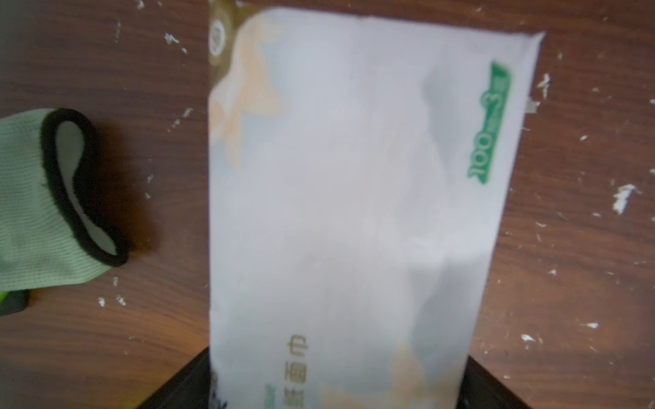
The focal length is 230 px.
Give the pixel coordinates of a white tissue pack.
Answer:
(354, 177)

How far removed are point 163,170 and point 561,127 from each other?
200mm

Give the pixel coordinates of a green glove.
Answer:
(28,198)

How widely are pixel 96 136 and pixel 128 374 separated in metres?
0.128

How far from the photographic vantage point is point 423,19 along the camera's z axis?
0.105 m

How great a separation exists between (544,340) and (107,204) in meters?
0.253

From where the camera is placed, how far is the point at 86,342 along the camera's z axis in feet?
0.440

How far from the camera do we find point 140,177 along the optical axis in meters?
0.117

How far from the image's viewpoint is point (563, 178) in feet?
0.385

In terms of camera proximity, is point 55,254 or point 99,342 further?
point 99,342

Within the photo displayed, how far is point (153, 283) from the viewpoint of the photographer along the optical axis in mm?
127

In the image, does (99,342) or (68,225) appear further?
(99,342)

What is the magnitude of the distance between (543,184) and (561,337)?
0.086 m

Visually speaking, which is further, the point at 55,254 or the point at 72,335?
the point at 72,335

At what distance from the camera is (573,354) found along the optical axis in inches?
5.32

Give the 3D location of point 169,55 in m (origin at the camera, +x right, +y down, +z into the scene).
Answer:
(-0.075, -0.072, 0.108)

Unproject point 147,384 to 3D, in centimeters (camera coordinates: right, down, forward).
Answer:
(-11.0, 9.4, 13.9)

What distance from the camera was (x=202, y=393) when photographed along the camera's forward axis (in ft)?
0.248

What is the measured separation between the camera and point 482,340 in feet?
0.435
